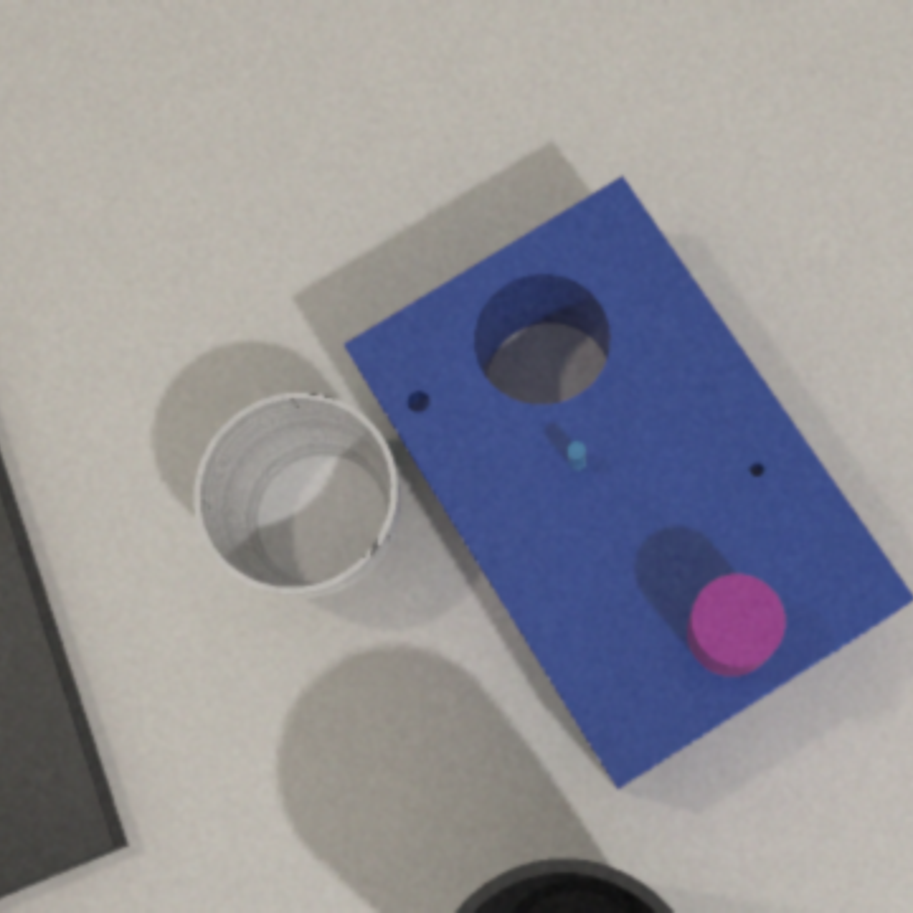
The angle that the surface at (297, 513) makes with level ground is 0°.
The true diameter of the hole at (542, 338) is 0.039 meters.
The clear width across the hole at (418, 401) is 0.007 meters.
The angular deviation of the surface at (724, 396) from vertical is 90°.
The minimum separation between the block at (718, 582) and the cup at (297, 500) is 0.004 meters.
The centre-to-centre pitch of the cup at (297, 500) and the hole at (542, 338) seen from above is 0.082 meters.
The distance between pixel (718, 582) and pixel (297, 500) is 0.146 meters.
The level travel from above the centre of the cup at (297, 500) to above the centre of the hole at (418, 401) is 0.043 meters.
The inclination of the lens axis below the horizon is 75°.
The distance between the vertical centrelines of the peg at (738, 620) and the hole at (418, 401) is 0.108 meters.
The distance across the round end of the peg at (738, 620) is 0.023 meters.
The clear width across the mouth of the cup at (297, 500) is 0.055 meters.
